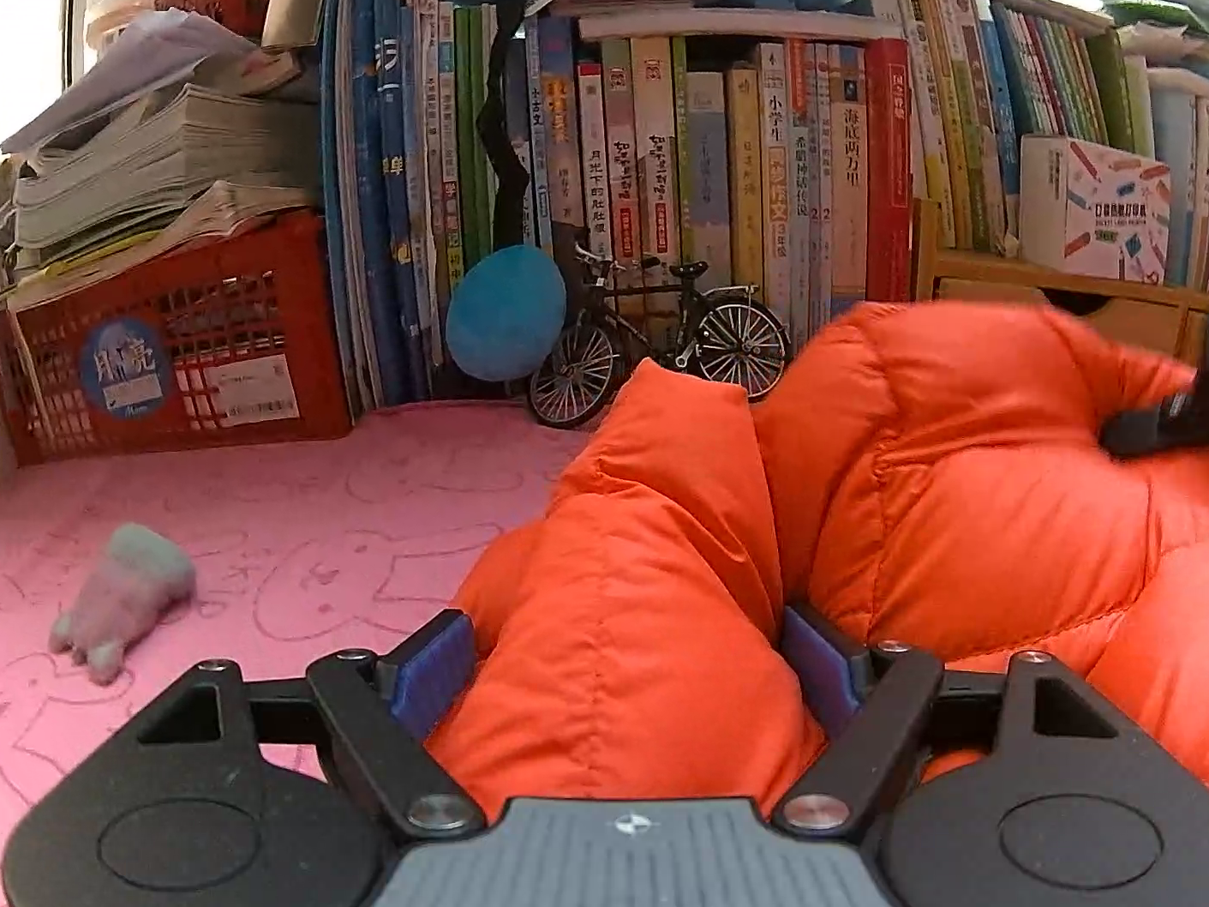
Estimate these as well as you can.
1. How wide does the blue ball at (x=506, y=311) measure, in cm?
6.5 centimeters
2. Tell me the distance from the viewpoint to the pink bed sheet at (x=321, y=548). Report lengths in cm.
25.7 centimeters
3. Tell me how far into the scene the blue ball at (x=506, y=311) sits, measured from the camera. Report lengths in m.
0.334 meters
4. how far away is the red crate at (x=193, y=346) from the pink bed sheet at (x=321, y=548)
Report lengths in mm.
207 millimeters
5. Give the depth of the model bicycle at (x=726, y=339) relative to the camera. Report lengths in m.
0.379 meters
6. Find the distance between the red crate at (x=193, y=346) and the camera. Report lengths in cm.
34.2 centimeters
